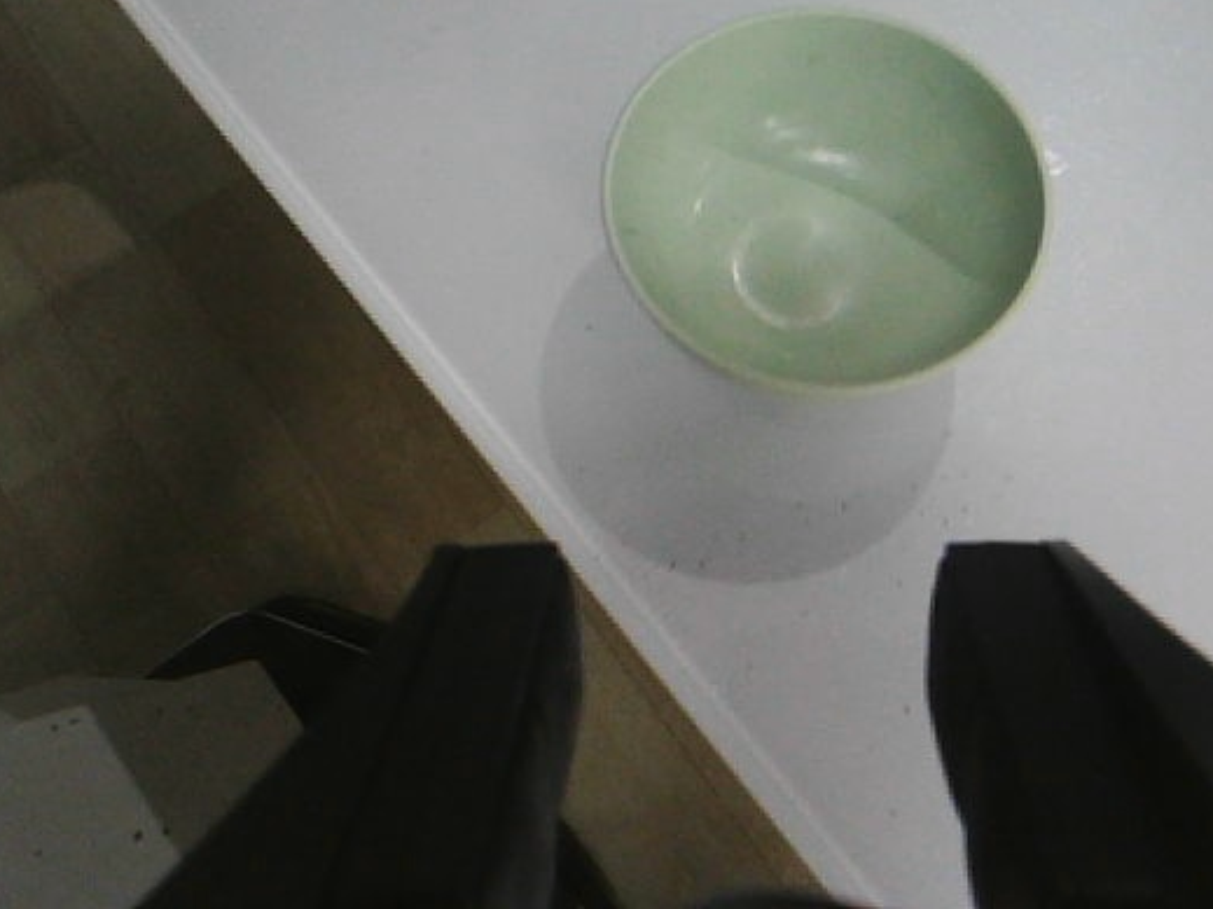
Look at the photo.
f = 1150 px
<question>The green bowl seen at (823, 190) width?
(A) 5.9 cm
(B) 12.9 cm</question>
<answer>B</answer>
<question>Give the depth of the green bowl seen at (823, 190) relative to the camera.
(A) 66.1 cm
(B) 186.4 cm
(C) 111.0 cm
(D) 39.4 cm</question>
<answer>D</answer>
